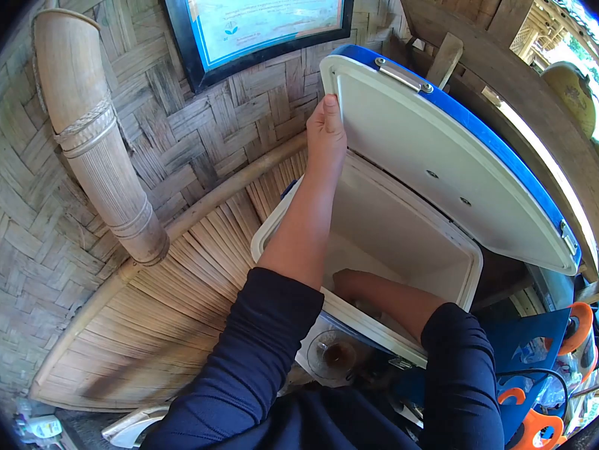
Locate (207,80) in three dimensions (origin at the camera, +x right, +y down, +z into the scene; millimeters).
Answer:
(-134, -207, 264)

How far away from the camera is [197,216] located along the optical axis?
0.414m

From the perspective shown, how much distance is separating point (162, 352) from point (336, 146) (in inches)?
31.52

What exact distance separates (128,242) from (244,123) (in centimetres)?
28.4

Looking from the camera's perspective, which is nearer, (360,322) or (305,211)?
(305,211)

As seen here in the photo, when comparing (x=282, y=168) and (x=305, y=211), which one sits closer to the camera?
(x=305, y=211)

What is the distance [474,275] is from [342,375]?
0.416 m

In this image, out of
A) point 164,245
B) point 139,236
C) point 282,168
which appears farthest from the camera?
point 282,168

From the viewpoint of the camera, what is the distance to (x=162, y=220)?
388mm

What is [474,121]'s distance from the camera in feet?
0.414

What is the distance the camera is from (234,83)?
311 millimetres

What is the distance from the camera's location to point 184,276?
0.494 m

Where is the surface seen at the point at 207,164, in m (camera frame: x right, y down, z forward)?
(-0.168, -0.111, 0.387)

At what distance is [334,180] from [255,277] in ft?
0.504

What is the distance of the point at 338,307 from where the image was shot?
0.296 metres

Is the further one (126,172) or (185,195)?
(185,195)

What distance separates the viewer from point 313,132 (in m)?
0.281

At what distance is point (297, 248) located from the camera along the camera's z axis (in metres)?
0.258

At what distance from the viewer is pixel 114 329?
0.416 metres

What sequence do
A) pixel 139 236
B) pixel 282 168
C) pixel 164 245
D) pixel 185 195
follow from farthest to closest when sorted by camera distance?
pixel 282 168
pixel 185 195
pixel 164 245
pixel 139 236

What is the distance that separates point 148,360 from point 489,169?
0.944 metres

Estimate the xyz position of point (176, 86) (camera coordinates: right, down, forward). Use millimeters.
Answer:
(-174, -196, 248)

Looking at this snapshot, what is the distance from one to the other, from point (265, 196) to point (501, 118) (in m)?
0.643
